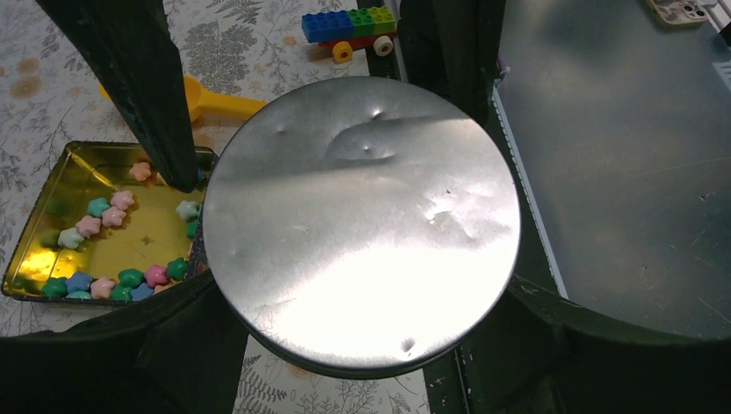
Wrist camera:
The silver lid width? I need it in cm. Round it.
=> About 8cm.
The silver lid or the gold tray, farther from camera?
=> The gold tray.
